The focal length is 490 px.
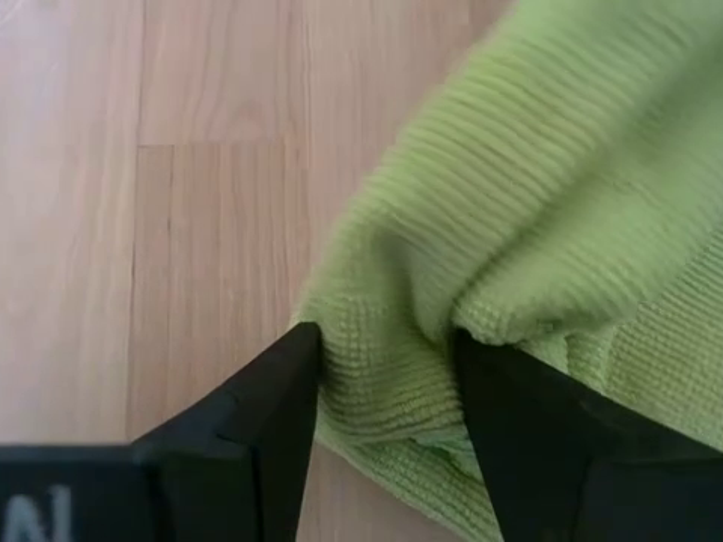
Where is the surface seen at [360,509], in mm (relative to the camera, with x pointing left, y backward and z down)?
(0, -114, 56)

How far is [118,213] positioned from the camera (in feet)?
0.434

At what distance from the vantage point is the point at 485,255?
0.307 ft

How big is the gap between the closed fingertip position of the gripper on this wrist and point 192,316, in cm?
5.5

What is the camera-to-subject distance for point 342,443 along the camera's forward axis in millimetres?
106

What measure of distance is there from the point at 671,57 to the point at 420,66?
63mm

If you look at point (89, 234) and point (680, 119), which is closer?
point (680, 119)

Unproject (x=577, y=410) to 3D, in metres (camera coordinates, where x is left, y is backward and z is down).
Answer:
(-0.030, -0.068, 0.019)

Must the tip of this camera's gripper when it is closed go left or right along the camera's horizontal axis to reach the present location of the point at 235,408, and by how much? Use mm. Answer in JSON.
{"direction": "left", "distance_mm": 25}

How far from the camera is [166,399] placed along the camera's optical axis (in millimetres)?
122

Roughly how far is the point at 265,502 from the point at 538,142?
77 mm

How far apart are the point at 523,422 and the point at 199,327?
0.085m

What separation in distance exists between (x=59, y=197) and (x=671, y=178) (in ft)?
0.500

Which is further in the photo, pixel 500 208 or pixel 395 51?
pixel 395 51

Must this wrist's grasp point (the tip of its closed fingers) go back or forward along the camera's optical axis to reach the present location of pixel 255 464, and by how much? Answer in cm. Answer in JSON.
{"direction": "back", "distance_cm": 5.1}

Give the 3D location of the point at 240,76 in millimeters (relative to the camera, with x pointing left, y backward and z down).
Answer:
(35, -140, -56)

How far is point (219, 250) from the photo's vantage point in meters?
0.130

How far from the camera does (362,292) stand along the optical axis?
9.8cm

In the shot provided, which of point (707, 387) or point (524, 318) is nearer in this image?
point (524, 318)

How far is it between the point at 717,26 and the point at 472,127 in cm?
5.6

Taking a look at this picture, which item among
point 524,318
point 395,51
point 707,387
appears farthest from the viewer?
point 395,51

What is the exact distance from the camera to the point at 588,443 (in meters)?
0.060

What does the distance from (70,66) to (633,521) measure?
0.559 feet

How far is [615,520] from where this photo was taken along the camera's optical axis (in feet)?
0.178

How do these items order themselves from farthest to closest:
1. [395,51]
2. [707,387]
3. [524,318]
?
[395,51] > [707,387] > [524,318]

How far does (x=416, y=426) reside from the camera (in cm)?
10.1

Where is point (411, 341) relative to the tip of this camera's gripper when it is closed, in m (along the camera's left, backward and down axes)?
(-0.003, 0.007, -0.004)
